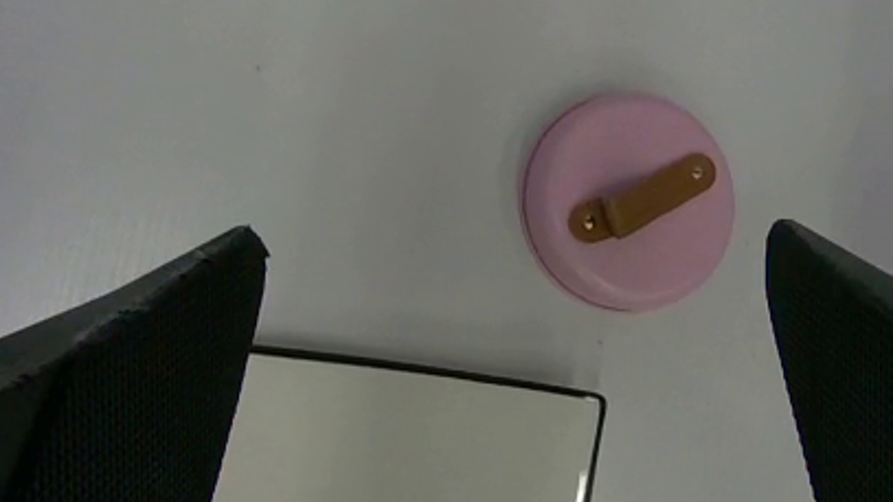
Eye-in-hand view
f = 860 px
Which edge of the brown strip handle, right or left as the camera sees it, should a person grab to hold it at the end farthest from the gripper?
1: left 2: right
2
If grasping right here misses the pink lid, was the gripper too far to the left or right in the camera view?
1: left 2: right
1
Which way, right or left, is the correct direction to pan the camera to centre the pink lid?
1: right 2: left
1
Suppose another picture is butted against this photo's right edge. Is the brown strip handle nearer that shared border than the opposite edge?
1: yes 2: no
1
